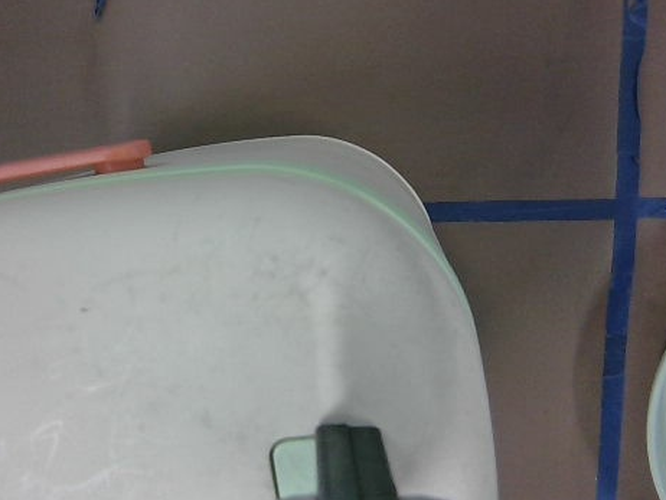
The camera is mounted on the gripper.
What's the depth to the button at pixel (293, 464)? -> It's roughly 157 mm from the lens.
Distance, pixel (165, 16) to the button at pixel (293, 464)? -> Looks like 234 mm.
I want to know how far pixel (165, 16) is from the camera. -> Close to 311 mm.
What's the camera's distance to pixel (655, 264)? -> It's roughly 322 mm from the lens.
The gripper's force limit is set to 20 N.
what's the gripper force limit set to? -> 20 N
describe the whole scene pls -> A large white rounded object with a thin green line along its edge fills the lower left, with an orange-red bar at its upper edge and a dark gripper tip over a pale green square at the bottom. It sits on a brown surface with crossing strips of blue tape. The edge of another pale, curved object shows at the right.
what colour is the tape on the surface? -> Blue
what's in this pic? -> A close view of a white, rounded, lidded container with a green rim and an orange-red piece on its edge, on a brown surface marked with blue tape.
